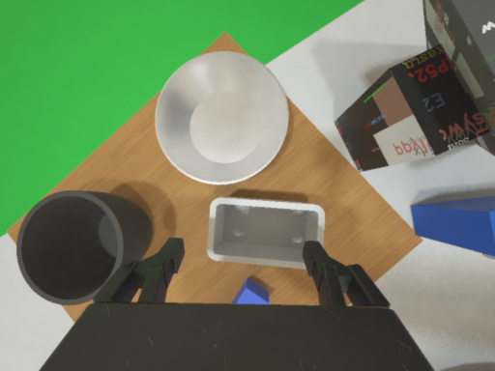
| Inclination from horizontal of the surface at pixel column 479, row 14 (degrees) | 42° |
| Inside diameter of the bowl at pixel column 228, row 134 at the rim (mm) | 129 millimetres |
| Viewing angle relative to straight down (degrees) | 4° |
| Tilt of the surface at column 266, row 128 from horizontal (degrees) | 45° |
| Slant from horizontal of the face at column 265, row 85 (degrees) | 52° |
